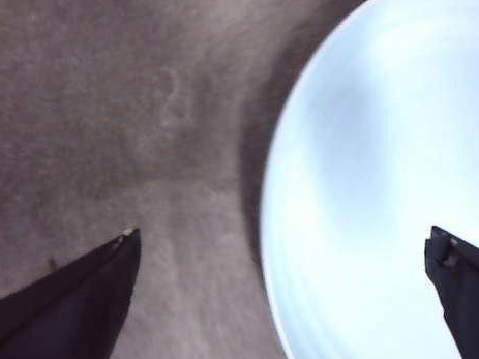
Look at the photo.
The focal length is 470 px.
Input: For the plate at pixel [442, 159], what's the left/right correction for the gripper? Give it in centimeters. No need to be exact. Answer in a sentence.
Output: To line the gripper up with the plate at pixel [442, 159], it needs to move 7 cm to the right.
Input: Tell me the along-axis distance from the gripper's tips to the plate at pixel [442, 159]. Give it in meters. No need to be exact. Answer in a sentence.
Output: Along where the gripper points, the separation between its tips and the plate at pixel [442, 159] is 0.07 m.
